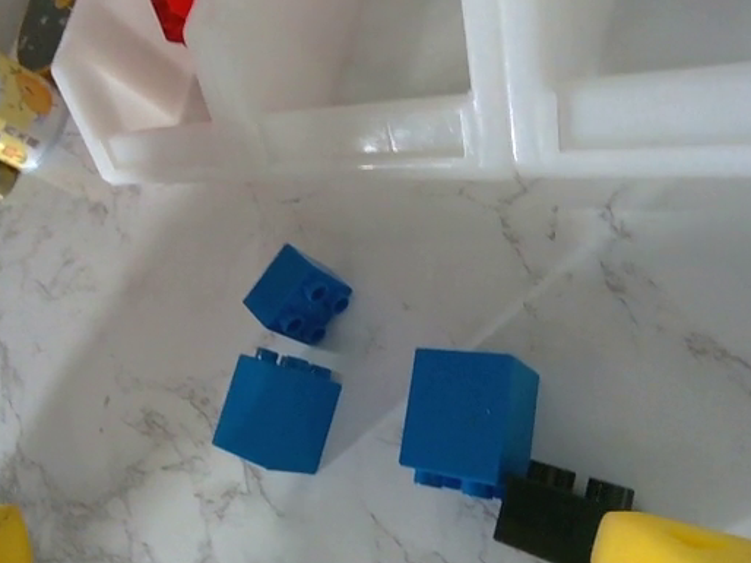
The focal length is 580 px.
Q: After a horizontal flip of the picture, which one should I tell a viewer is the leftmost, the blue block at 300,294 or the blue lego at 472,399?
A: the blue lego
Q: A curtain is lowered over the photo from its top edge. Which of the blue lego at 472,399 or the blue block at 300,294 gets covered first?
A: the blue block
Q: If this photo were rotated 90 degrees clockwise, would the blue lego at 472,399 be below or above the blue block at 300,294?
A: below
Q: Trimming the image upward from its lower edge, which of the blue block at 300,294 or the blue lego at 472,399 is the first to be trimmed off?
A: the blue lego
